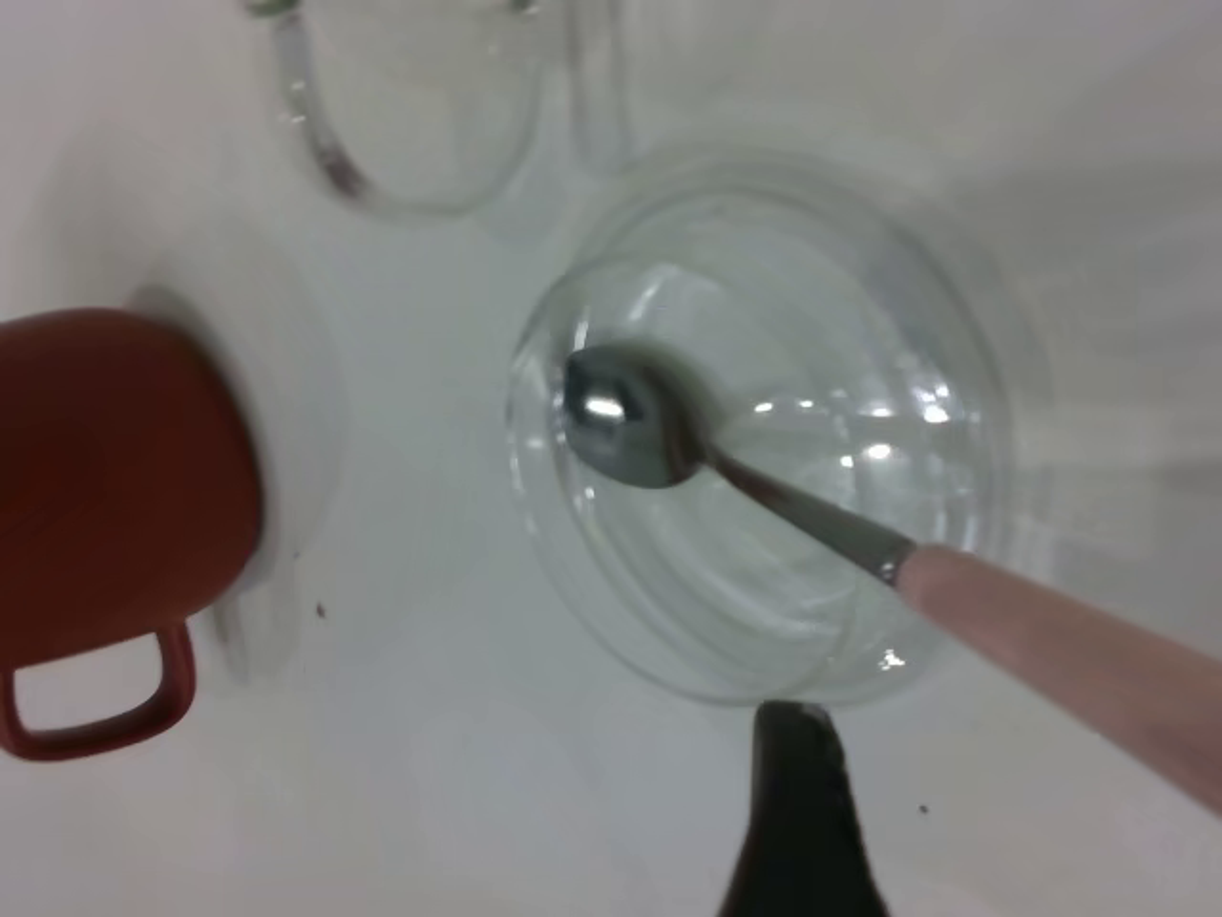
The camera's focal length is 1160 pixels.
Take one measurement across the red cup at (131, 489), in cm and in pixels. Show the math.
Physical size ≈ 12.4 cm
Edge pixels: (131, 314), (131, 744)
Apparent size = 744 - 314 = 430 px
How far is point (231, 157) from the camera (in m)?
0.281
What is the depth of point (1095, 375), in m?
0.152
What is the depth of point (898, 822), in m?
0.197
